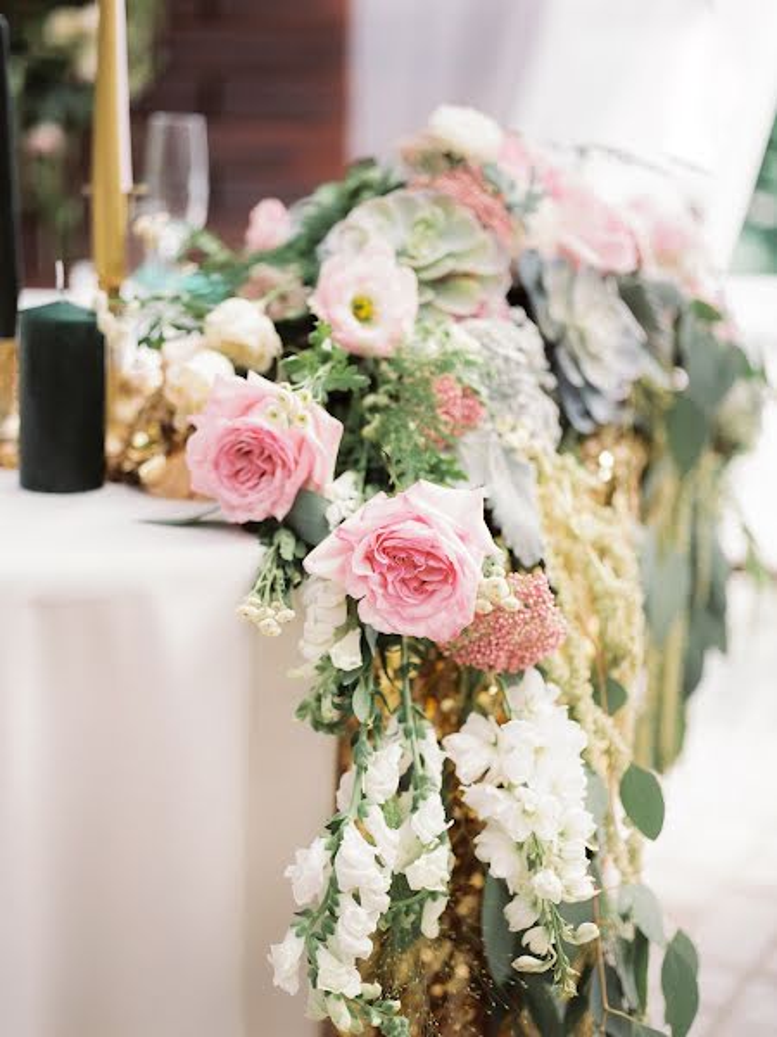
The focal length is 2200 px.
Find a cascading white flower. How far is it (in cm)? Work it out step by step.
Pixel: (530, 814)
Edges: (513, 687), (568, 987)
Span in pixels = √((568 − 513)² + (987 − 687)²) = 305 px
Actual span ≈ 16.7 cm
Depth = focal length × actual span / span in pixels = 2200 × 16.7 / 305 = 120.5 cm
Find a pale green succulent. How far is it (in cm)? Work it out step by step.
Pixel: (430, 248)
Edges: (353, 209), (508, 287)
Span in pixels = √((508 − 353)² + (287 − 209)²) = 174 px
Actual span ≈ 11.3 cm
Depth = focal length × actual span / span in pixels = 2200 × 11.3 / 174 = 142.9 cm
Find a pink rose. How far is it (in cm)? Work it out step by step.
Pixel: (411, 560)
Edges: (313, 574), (492, 543)
Span in pixels = √((492 − 313)² + (574 − 543)²) = 182 px
Actual span ≈ 9.5 cm
Depth = focal length × actual span / span in pixels = 2200 × 9.5 / 182 = 114.8 cm
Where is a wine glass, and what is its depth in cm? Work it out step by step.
Pixel: (173, 184)
Edges: (164, 267), (182, 113)
Span in pixels = √((182 − 164)² + (267 − 113)²) = 155 px
Actual span ≈ 14.3 cm
Depth = focal length × actual span / span in pixels = 2200 × 14.3 / 155 = 203.0 cm
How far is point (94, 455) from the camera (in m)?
1.385
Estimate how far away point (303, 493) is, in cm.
124.8
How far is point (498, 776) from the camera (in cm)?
120.6
